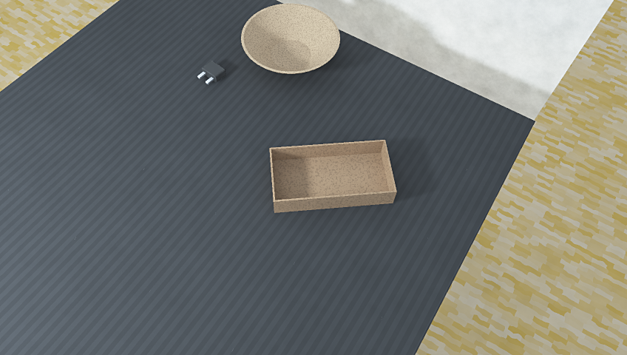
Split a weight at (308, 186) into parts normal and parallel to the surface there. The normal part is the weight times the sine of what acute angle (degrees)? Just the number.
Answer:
90
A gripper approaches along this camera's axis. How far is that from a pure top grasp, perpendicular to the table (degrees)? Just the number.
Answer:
31
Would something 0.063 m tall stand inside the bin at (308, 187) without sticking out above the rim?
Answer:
No.
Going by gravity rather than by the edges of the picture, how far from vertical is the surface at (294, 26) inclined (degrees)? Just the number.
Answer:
50
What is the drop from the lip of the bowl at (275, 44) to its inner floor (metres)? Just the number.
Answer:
0.047
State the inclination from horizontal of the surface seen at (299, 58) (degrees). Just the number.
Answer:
0
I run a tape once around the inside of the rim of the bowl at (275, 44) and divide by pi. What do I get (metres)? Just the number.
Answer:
0.184
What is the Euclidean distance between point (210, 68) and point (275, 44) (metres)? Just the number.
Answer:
0.148
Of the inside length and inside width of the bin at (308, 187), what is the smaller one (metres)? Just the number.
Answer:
0.100
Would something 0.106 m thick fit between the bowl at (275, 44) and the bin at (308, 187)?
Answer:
Yes.
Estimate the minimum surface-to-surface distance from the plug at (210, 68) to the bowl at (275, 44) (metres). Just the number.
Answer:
0.058
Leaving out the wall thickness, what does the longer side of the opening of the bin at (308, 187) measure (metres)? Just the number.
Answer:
0.198
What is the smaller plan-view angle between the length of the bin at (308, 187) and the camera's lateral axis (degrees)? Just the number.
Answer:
6
